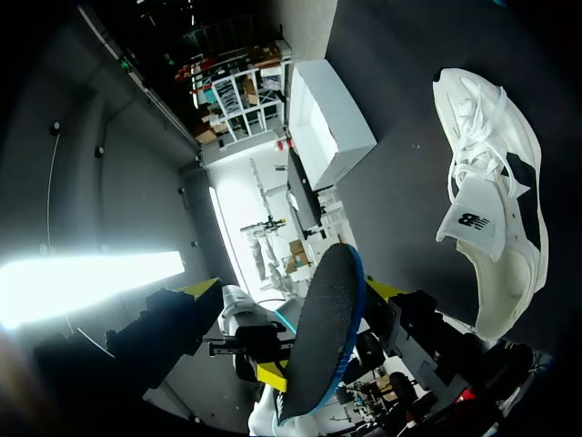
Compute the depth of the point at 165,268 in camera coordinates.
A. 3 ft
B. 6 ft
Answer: B.
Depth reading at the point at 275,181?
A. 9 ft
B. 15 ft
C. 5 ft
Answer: B.
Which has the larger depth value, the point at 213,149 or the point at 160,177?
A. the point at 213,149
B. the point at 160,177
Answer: A.
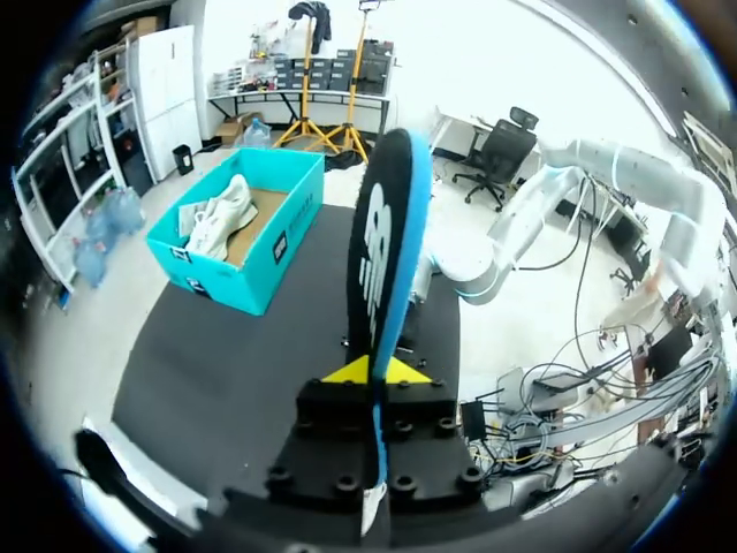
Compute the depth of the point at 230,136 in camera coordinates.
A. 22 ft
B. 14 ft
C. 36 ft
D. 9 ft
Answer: D.
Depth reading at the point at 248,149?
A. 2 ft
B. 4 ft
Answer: A.
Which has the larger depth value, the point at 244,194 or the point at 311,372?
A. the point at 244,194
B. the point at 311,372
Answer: A.
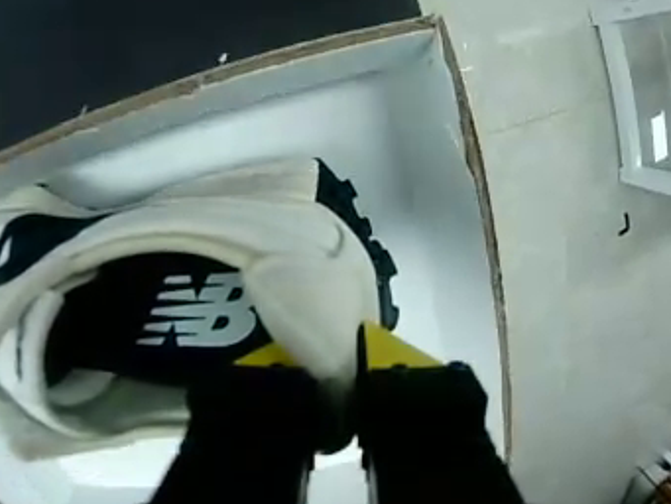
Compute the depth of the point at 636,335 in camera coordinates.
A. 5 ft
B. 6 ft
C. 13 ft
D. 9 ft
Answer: A.
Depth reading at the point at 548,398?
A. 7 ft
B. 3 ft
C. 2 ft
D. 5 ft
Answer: D.
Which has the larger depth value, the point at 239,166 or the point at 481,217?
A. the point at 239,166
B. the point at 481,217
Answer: A.
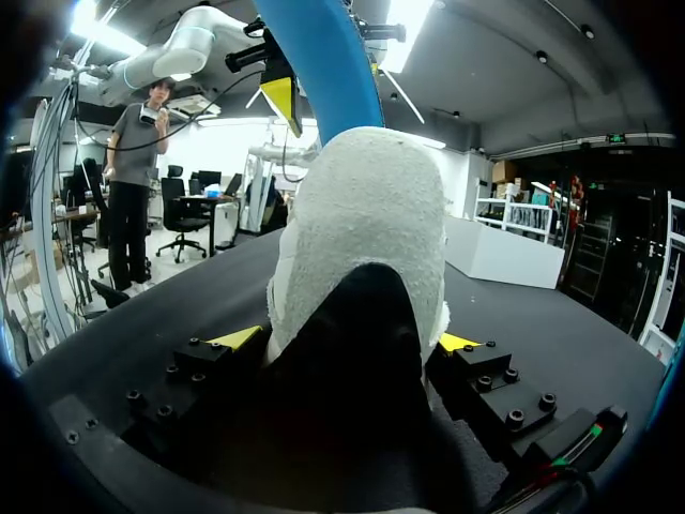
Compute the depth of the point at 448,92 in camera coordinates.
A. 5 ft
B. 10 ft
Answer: B.
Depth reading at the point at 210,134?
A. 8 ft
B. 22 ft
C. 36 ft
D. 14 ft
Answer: D.
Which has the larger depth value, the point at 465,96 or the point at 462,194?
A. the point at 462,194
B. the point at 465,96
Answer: A.
